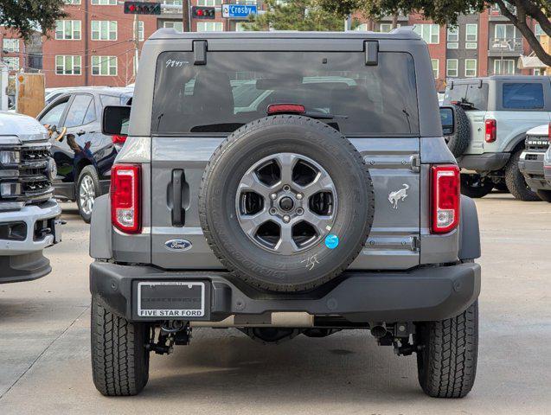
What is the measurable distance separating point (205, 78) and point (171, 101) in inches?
8.5

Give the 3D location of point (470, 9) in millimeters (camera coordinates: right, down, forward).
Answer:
(5792, -5856, 33844)

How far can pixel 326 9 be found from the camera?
113 feet

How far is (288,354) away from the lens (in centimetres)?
740

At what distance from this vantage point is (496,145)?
20.3 m

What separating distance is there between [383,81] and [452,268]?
1025 millimetres

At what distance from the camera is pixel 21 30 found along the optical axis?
32688 mm

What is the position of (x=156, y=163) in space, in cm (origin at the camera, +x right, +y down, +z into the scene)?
(-59, -22, 572)

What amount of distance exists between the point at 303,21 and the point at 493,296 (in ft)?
156

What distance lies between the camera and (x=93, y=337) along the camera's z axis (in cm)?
592

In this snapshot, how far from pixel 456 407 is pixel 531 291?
14.5ft

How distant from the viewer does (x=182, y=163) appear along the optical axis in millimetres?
5695

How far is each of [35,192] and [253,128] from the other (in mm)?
3531

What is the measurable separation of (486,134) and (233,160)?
610 inches

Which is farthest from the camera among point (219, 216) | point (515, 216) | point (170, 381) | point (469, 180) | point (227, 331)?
point (469, 180)

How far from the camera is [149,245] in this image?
5.72 m

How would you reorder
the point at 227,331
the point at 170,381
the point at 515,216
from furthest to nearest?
the point at 515,216 → the point at 227,331 → the point at 170,381

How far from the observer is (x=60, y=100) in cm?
1630

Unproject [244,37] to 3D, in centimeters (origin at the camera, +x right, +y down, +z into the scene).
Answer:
(-16, -88, 594)

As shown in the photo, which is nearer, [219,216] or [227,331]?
[219,216]

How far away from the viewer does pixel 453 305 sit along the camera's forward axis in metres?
5.64

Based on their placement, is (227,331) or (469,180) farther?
(469,180)

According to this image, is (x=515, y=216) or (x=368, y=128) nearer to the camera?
(x=368, y=128)
